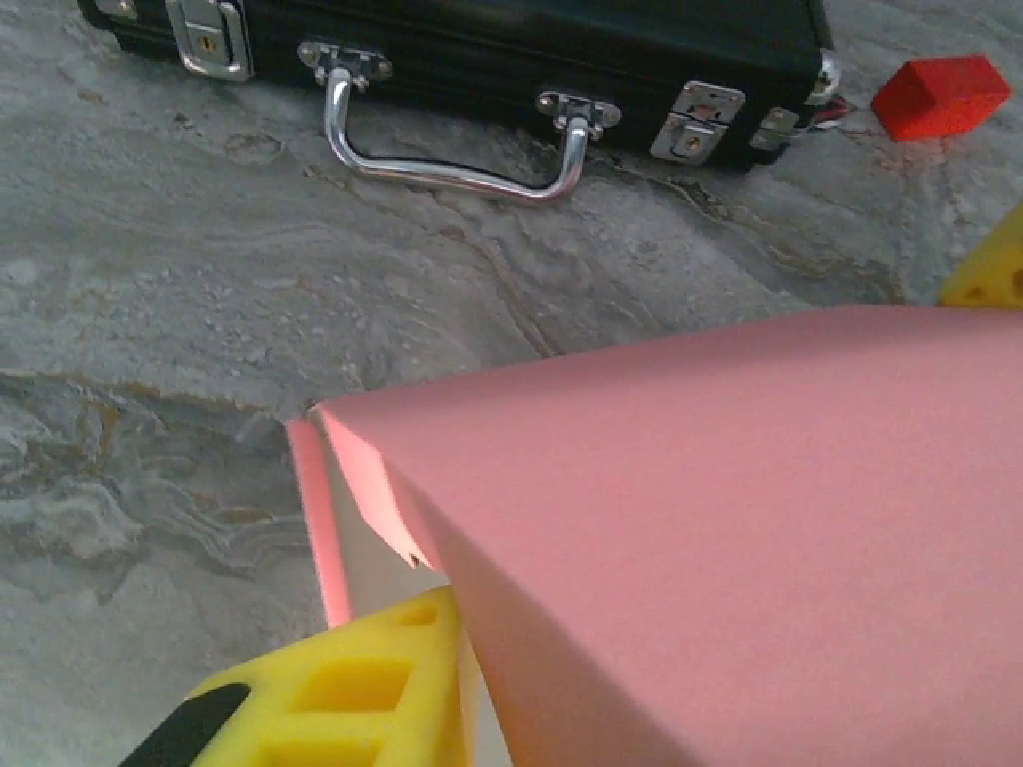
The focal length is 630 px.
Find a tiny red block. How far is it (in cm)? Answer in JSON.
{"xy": [943, 96], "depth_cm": 32.1}
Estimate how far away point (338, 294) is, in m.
0.23
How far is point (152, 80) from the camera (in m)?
0.25
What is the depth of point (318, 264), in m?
0.24
